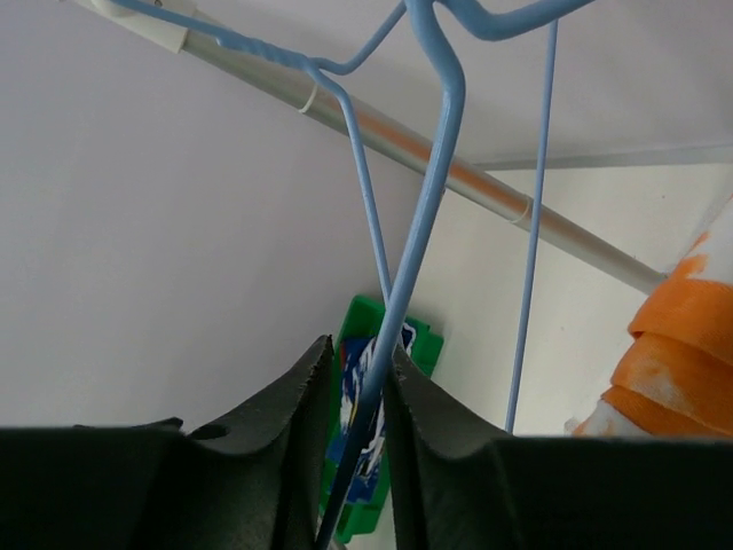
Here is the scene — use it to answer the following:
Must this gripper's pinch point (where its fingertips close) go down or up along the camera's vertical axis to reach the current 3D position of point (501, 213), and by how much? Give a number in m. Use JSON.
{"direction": "up", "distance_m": 0.068}

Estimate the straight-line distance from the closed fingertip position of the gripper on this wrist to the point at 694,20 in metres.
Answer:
0.387

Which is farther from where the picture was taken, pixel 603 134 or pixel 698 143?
pixel 603 134

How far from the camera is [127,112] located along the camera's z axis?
26.18 inches

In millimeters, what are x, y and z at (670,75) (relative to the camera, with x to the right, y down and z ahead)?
(280, -187, 407)

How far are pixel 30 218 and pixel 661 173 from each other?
0.834m

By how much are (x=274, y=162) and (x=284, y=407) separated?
2.434 feet

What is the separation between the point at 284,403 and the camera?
88mm

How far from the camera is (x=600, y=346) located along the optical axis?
510mm

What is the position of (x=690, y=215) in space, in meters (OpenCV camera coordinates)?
(0.345, -0.067, 0.473)

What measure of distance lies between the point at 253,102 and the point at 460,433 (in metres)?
0.769

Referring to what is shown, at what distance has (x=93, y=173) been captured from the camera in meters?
0.660

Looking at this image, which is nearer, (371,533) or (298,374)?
(298,374)

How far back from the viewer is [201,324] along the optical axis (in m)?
0.772

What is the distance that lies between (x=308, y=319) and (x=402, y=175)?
1.110ft

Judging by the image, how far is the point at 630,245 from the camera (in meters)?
0.518

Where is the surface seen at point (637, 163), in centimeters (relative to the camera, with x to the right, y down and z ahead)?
(33.4, -14.2, 54.8)

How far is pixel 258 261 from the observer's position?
31.41 inches

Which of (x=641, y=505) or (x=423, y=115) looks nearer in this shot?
(x=641, y=505)

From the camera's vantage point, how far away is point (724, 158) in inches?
18.39

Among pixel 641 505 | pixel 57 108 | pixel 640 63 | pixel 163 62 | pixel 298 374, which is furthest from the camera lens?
pixel 163 62

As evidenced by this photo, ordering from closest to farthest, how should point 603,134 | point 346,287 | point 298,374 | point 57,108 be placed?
point 298,374 → point 603,134 → point 57,108 → point 346,287

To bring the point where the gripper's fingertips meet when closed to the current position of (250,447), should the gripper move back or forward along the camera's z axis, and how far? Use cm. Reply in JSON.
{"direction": "back", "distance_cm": 11.0}

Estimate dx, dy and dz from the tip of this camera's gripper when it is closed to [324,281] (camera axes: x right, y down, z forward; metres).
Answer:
(-0.076, -0.015, 0.714)

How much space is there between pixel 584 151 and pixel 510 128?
105 millimetres

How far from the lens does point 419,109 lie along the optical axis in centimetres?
67.4

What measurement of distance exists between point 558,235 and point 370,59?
0.371 metres
